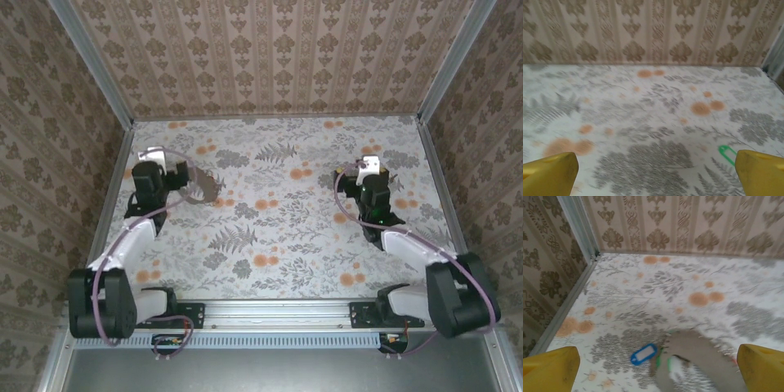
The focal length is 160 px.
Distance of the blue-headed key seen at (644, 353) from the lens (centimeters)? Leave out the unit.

27.4

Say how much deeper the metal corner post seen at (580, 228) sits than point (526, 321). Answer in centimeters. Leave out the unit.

12.5

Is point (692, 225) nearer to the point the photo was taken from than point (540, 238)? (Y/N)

N

